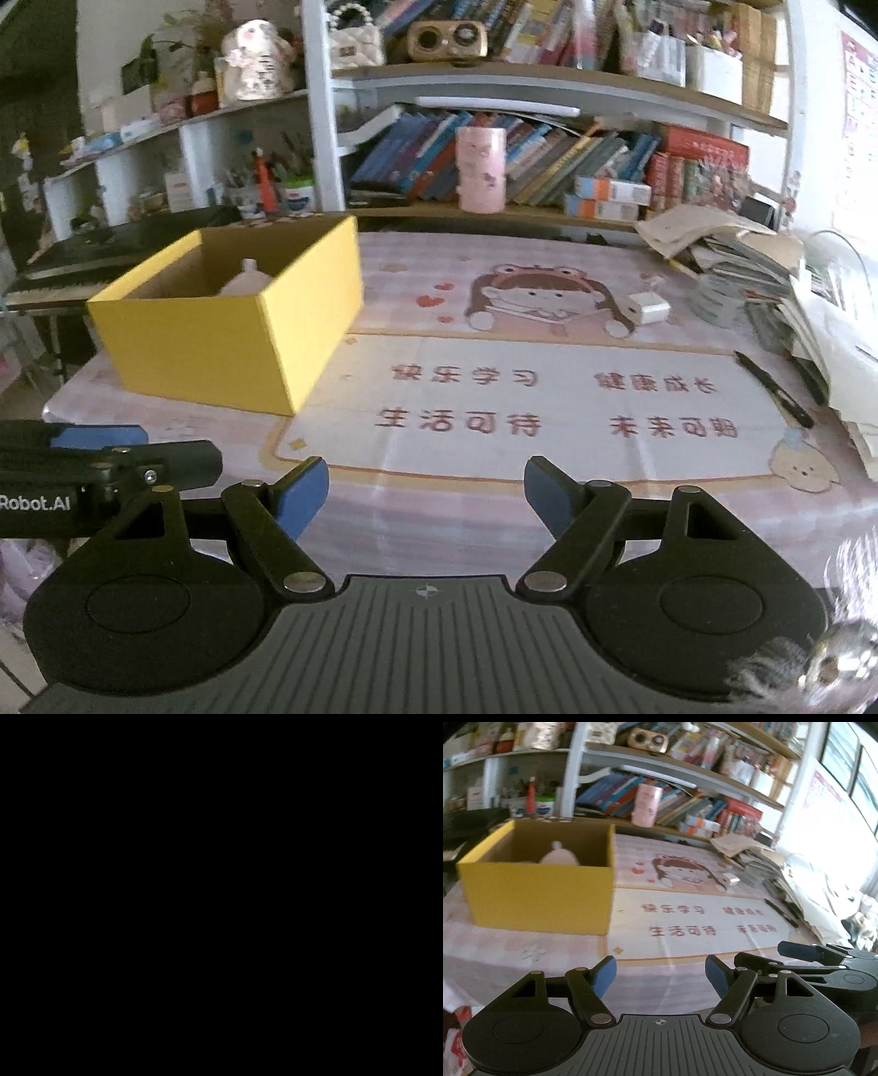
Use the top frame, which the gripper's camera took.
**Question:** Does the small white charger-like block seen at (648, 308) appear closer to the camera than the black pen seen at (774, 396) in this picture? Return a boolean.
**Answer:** False

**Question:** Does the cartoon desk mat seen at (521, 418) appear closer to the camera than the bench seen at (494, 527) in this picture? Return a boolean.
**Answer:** False

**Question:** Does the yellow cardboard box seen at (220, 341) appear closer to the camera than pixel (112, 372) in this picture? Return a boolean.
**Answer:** True

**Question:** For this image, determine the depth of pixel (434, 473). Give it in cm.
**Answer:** About 29 centimeters.

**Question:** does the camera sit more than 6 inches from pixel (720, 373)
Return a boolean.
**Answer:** True

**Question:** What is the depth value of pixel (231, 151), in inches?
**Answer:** I'd estimate 37 inches.

